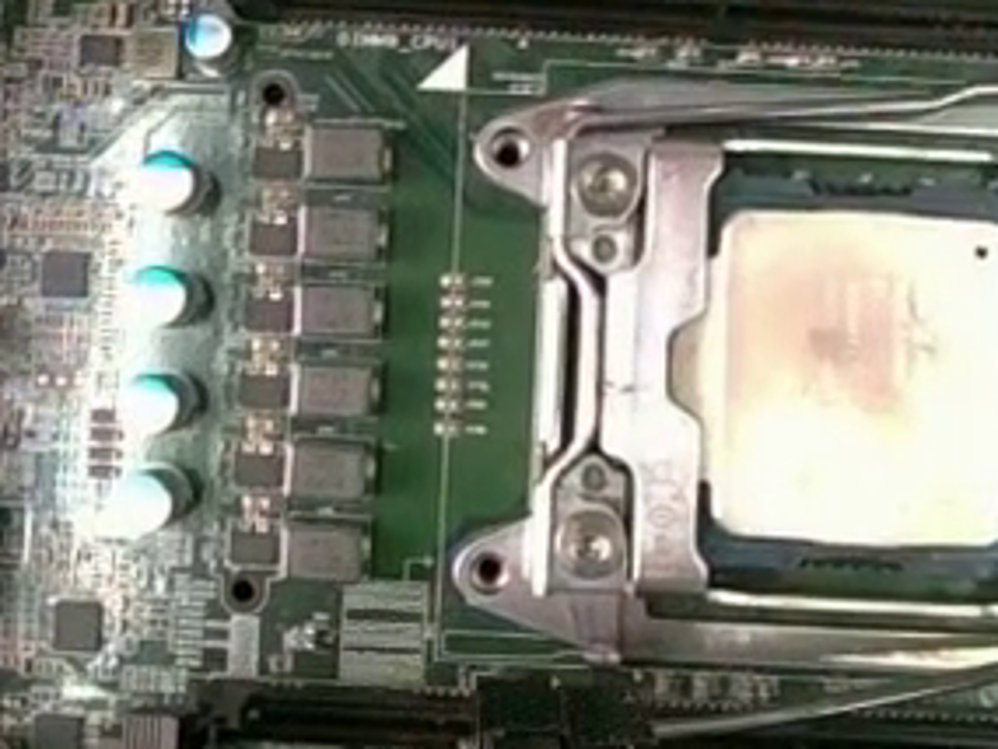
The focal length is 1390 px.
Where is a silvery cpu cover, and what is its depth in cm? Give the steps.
Position in the image: (590, 362)
Opposite edges: (846, 672), (853, 94)
Span in the image = √((853 - 846)² + (672 - 94)²) = 578 px
Actual span ≈ 7.6 cm
Distance from the camera = focal length × actual span / span in the image = 1390 × 7.6 / 578 = 18.3 cm
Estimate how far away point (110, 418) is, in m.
0.184
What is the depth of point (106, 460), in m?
0.183
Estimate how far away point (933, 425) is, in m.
0.176
